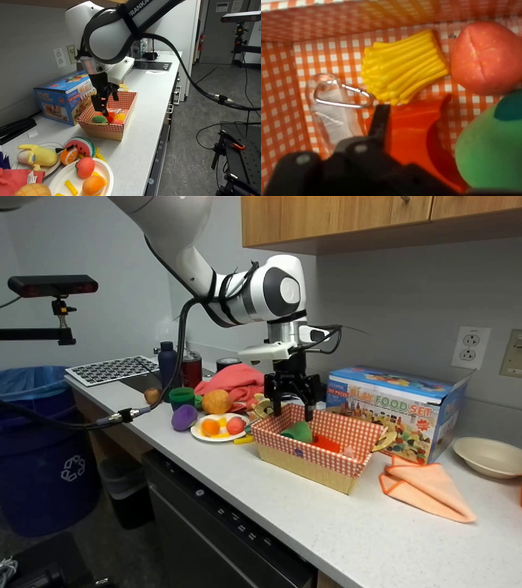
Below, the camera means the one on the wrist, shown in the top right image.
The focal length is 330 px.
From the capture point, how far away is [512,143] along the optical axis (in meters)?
0.181

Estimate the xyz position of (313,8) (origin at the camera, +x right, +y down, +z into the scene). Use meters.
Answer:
(-0.040, -0.045, 0.169)

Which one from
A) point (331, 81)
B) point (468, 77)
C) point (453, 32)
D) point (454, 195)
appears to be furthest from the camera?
point (331, 81)

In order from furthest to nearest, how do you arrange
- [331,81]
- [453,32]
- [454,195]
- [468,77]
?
[331,81], [453,32], [468,77], [454,195]

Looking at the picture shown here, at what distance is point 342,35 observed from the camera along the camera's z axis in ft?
0.909

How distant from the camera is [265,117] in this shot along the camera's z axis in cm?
26.7

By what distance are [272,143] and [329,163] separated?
0.563ft

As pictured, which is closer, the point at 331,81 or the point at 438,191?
the point at 438,191

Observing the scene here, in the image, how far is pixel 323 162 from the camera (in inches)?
4.66

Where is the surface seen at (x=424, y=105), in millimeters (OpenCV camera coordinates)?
(25, 5, 246)

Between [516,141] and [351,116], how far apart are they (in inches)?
5.85

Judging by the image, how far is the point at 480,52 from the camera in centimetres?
20.5

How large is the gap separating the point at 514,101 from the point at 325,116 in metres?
0.163

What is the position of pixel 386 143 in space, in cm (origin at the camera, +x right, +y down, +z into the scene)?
(-0.2, 1.8, 13.2)

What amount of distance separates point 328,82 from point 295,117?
1.72 inches

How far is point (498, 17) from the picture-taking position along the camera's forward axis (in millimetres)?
237

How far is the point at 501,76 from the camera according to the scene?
20.5cm

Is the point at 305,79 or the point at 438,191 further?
the point at 305,79

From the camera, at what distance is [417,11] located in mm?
191

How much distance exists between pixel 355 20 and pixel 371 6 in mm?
40

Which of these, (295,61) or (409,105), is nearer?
(409,105)

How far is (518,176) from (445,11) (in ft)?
0.339

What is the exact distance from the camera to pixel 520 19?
0.233 meters
